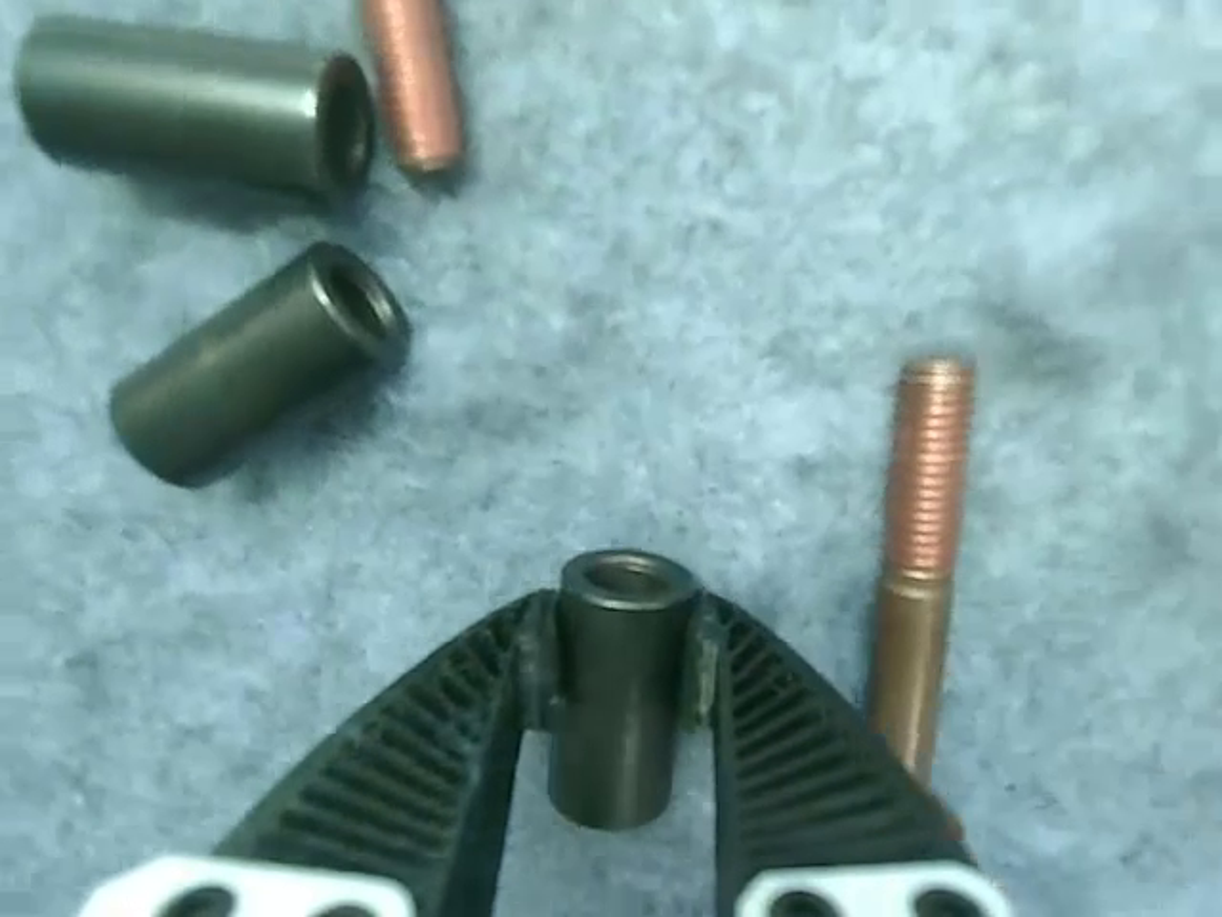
camera to the held sleeve located at (617, 717) distance pls
(Unit: centimeters) Roughly is fine. Use a full sentence.
The camera sees the held sleeve located at (617, 717) at a depth of 11 cm.
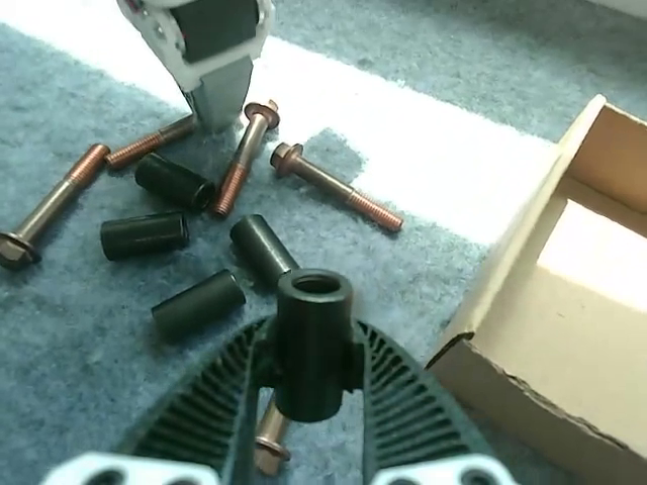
camera to the held sleeve distance pls
(Unit: centimeters) Roughly is fine. Use a full sentence.
The camera sees the held sleeve at a depth of 11 cm.
